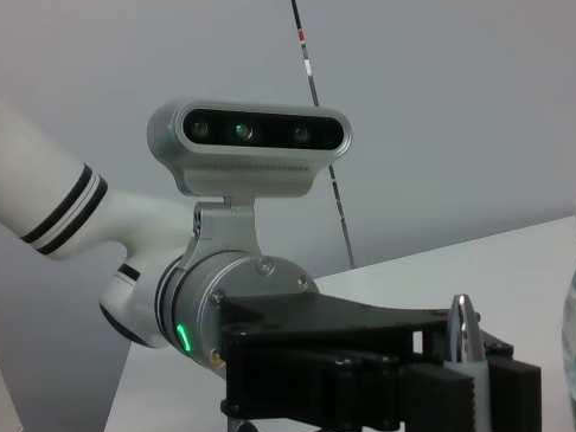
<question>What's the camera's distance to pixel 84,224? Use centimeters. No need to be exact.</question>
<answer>43 centimeters</answer>
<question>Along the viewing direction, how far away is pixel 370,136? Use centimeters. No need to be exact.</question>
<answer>77 centimeters</answer>
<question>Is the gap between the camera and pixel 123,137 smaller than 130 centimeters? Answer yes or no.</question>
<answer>yes</answer>
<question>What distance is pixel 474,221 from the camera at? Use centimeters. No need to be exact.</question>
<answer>80 centimeters</answer>
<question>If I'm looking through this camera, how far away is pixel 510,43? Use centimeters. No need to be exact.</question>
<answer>74 centimeters</answer>
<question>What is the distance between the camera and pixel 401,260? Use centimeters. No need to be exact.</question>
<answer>77 centimeters</answer>
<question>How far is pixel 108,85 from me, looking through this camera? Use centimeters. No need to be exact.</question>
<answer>75 centimeters</answer>
